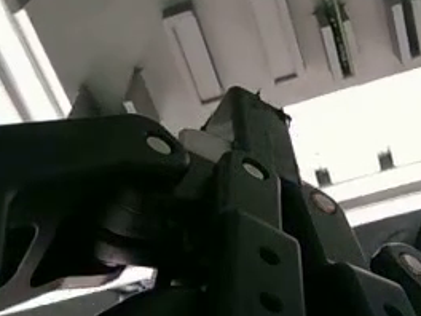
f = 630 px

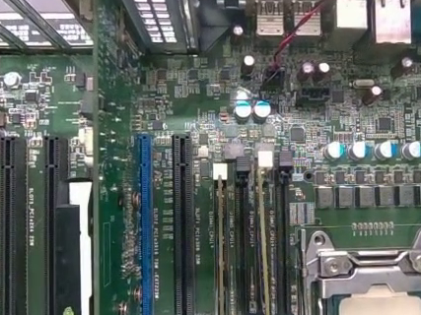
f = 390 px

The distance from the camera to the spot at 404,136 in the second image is 195 mm.
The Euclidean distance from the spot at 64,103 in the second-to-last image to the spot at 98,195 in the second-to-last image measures 280 mm.
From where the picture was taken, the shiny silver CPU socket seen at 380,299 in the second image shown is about 180 mm away.
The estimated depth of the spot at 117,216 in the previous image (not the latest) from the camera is 111 mm.
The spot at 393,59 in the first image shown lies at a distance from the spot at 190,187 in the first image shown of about 261 mm.
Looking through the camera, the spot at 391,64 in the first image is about 351 mm away.
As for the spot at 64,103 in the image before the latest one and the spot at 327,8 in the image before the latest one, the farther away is the spot at 64,103 in the image before the latest one.
